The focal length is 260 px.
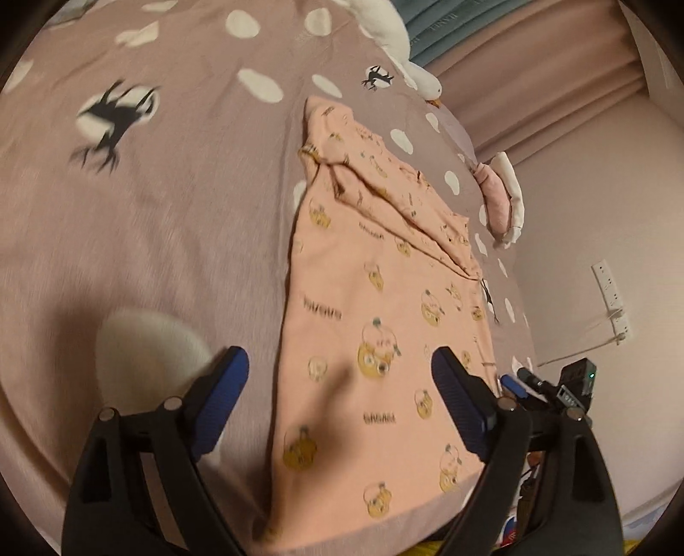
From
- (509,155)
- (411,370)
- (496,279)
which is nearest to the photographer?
(411,370)

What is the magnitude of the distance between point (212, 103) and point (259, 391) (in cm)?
22.6

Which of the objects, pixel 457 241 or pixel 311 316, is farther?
pixel 457 241

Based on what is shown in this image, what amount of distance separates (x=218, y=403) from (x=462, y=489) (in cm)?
25.6

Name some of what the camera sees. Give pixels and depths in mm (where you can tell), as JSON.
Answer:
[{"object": "mauve bedspread", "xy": [149, 222], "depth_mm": 105}, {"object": "small peach garment", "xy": [376, 324], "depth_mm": 191}, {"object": "pink folded cloth", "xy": [497, 196], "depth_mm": 673}, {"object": "wall socket", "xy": [611, 299]}]

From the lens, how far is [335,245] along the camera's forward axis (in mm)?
196

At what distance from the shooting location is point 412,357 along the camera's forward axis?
0.207m

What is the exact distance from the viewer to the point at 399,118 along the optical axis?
1.640 feet

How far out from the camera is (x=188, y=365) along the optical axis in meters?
0.095

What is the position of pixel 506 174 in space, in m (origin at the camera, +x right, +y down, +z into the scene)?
(0.512, -0.330, 0.657)

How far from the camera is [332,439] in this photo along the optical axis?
12.6cm

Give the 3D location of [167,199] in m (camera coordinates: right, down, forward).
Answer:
(-0.098, -0.044, 0.117)

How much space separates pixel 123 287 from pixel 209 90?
7.87 inches

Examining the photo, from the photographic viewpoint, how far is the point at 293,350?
0.434ft

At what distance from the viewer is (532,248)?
3.872 feet

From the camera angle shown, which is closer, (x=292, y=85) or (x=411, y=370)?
(x=411, y=370)

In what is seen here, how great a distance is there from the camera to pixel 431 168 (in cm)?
55.1

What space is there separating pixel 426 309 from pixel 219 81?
321mm
